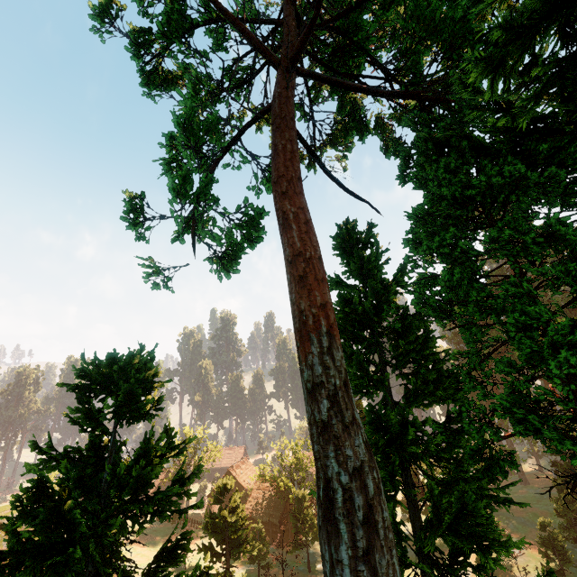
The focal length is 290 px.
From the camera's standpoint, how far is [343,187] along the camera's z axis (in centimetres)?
1739

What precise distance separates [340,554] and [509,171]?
41.2ft

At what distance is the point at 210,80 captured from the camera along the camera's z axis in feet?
62.3

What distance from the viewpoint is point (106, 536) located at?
9602 mm

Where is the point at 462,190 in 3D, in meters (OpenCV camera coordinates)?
(7.62, -4.29, 12.66)

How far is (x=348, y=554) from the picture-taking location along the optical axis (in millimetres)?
4844

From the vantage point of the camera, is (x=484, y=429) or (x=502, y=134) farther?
(x=502, y=134)

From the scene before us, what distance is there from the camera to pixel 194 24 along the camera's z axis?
17188 mm

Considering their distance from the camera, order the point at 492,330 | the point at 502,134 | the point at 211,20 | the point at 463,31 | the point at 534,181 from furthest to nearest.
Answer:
the point at 492,330 → the point at 211,20 → the point at 463,31 → the point at 502,134 → the point at 534,181

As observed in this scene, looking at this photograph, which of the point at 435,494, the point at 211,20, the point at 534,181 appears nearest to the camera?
the point at 435,494

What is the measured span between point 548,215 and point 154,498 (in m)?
17.0

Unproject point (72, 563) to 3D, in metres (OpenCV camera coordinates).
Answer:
(-6.22, 7.93, 8.30)

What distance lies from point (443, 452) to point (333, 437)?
316 inches

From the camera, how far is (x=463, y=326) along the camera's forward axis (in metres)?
12.3

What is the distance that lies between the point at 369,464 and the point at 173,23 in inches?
928

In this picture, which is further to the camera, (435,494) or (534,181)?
(534,181)

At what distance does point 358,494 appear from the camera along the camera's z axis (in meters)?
5.24

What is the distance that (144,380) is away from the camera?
13.0 meters

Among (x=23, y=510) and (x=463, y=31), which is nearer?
(x=23, y=510)

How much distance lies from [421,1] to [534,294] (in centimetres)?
1539

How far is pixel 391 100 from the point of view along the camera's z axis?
20.1 metres

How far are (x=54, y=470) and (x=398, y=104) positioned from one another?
27392 millimetres

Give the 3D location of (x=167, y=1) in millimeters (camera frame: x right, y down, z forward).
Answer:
(-7579, -17947, 18031)
